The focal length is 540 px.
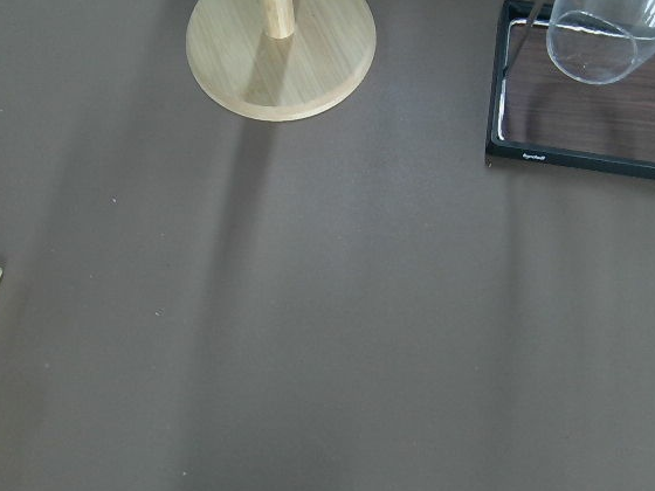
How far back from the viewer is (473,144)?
1.303 feet

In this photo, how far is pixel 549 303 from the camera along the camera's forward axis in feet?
1.173

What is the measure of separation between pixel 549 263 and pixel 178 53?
322 millimetres

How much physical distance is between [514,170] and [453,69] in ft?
0.313

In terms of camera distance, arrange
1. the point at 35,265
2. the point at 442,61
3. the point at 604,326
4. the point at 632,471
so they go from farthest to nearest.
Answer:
the point at 442,61 > the point at 35,265 > the point at 604,326 > the point at 632,471

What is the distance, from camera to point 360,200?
0.385 metres

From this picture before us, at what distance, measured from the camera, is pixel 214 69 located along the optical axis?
0.413 metres

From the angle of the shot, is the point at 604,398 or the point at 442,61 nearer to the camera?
the point at 604,398

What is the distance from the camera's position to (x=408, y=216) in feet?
1.247

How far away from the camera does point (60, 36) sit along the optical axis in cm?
43.7

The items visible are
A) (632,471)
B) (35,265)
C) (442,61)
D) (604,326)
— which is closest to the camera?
(632,471)

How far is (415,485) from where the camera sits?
32.4cm

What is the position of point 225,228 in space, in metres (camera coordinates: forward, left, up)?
(0.381, 0.071, 0.012)

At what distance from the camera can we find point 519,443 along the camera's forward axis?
0.330 meters

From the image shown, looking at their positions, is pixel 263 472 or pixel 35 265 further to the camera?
pixel 35 265

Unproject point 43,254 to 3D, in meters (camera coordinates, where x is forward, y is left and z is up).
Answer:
(0.378, 0.195, -0.006)

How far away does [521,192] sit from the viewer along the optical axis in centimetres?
38.4

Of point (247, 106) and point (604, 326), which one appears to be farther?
point (247, 106)

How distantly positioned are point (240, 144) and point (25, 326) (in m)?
0.190

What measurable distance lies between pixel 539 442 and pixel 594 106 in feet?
0.808

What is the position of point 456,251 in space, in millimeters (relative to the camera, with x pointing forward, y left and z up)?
(371, -89, -4)

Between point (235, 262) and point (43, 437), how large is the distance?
0.158 meters

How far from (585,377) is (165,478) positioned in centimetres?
26.8
